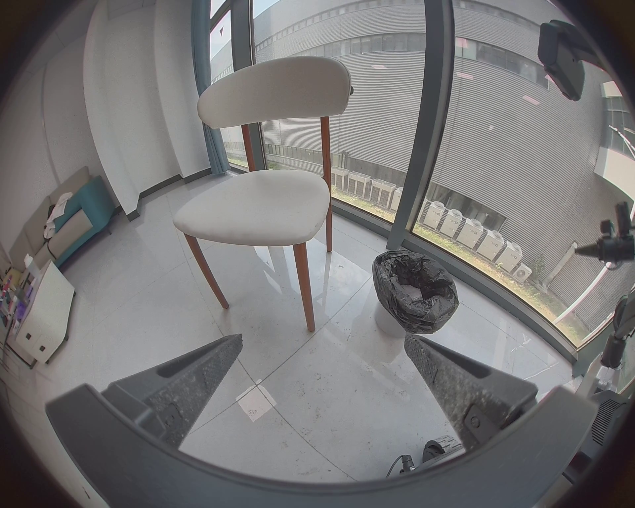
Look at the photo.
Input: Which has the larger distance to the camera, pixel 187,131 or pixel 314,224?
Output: Pixel 187,131, by depth.
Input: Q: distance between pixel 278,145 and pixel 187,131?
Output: Around 134.1 cm, point to point.
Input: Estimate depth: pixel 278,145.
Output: I'd say 131.2 cm.
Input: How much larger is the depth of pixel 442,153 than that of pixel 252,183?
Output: 12.0 cm, approximately.
